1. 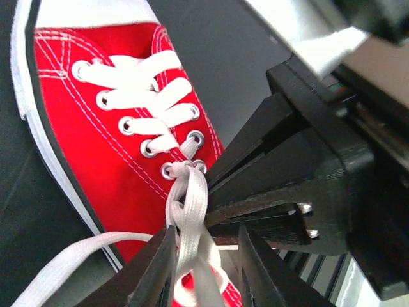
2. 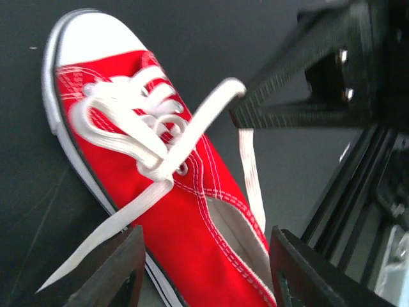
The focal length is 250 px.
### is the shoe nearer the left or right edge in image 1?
left

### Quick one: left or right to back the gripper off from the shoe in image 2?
right

